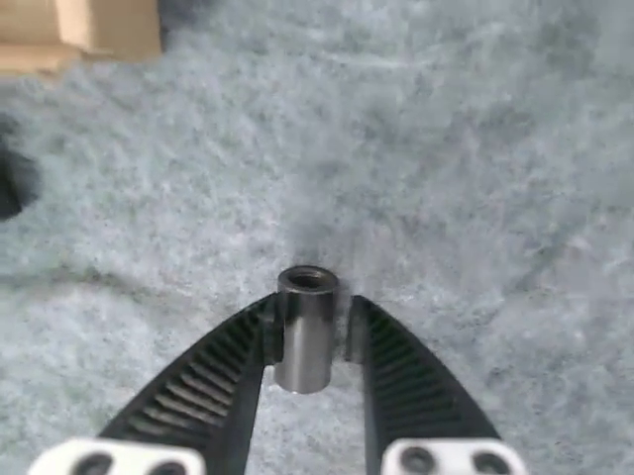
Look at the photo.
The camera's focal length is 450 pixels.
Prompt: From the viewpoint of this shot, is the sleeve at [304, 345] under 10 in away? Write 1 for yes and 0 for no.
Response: 1

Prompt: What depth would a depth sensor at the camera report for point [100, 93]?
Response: 4.6 in

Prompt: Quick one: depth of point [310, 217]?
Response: 5.0 in

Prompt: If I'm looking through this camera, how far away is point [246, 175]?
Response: 4.9 in

